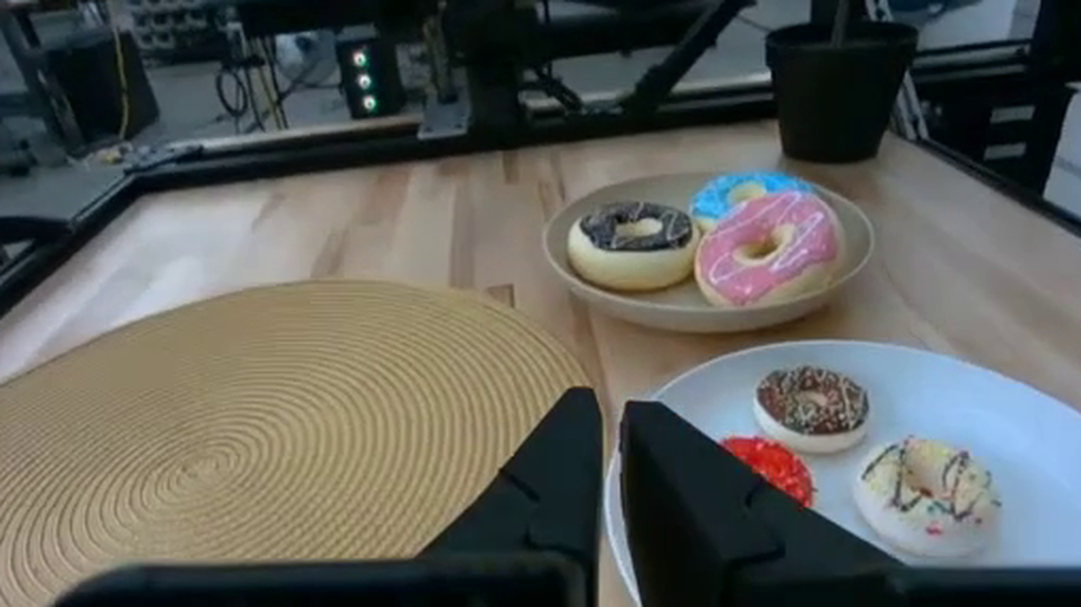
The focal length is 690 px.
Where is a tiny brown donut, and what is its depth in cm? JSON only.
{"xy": [810, 400], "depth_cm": 30.1}
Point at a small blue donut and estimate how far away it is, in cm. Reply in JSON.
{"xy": [710, 213], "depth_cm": 43.7}
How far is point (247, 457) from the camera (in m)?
0.322
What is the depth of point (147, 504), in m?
0.301
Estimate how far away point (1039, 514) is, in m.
0.242
